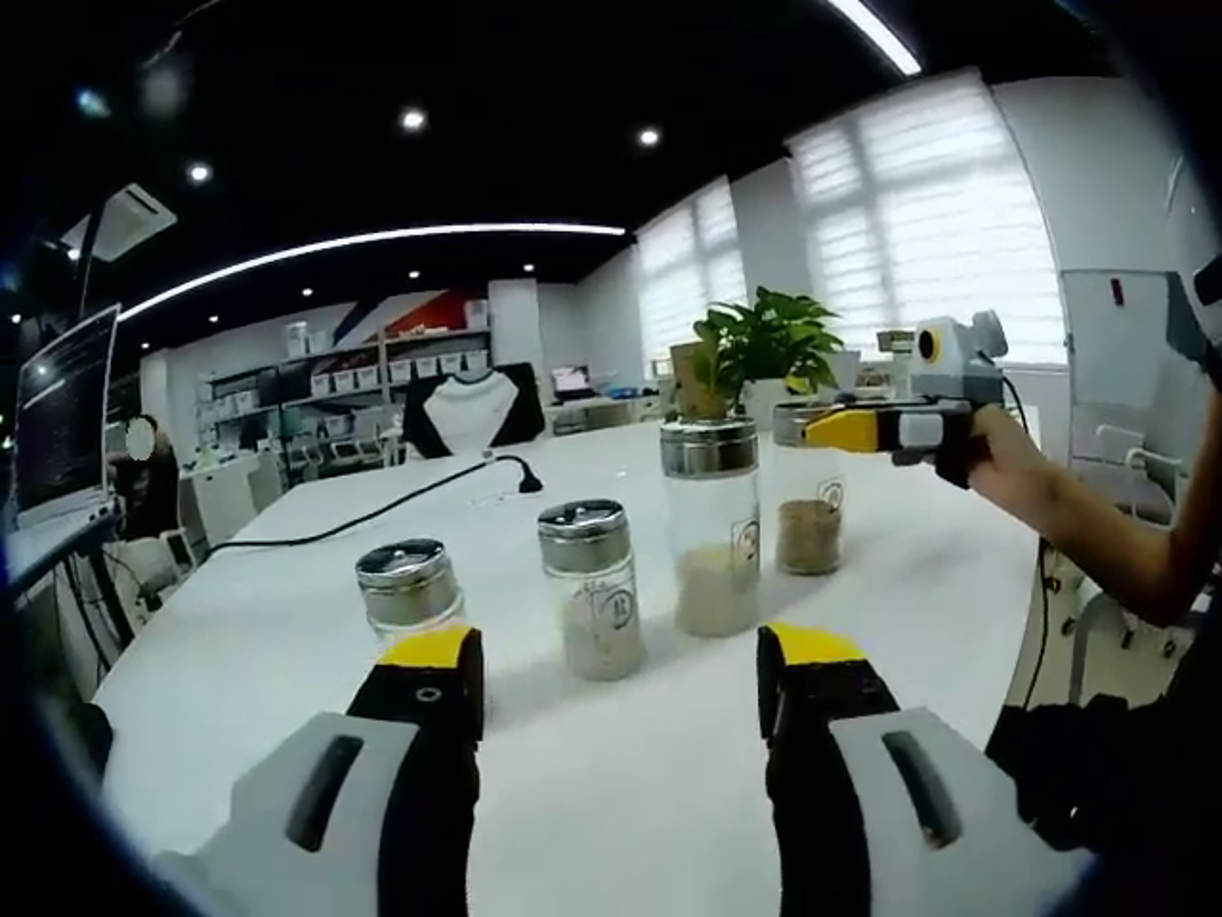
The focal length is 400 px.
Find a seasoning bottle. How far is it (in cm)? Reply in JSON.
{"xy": [583, 533], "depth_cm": 17.5}
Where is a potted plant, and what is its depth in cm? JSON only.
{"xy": [766, 352], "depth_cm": 91.1}
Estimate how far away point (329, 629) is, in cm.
22.4
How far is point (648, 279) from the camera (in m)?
4.102
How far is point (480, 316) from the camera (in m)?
4.804
